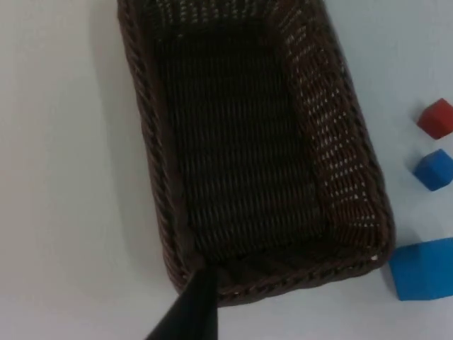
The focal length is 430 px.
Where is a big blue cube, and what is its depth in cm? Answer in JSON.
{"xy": [424, 269], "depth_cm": 40.0}
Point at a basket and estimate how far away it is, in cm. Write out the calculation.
Position in the image: (354, 135)
Opposite edges: (148, 158), (362, 117)
Size in the image = sqrt((362 - 148)^2 + (158 - 117)^2) = 218 px
True size: about 18.9 cm
Depth = focal length * true size / size in the image = 430 * 18.9 / 218 = 37.3 cm
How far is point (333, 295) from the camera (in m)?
0.404
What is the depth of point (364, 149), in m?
0.373
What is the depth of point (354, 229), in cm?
38.4
